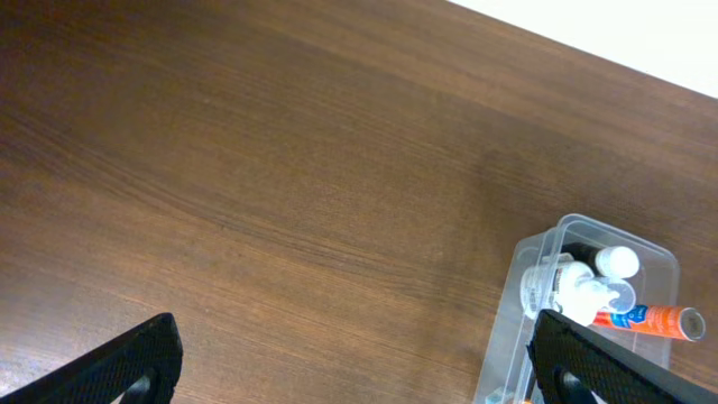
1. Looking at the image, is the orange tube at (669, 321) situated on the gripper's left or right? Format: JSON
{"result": "right"}
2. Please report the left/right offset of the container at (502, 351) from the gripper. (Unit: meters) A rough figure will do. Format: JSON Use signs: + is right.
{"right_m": 0.17}
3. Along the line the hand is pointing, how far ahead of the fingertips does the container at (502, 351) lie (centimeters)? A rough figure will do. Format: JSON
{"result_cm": 23}
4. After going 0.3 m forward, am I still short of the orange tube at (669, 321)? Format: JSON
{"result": false}
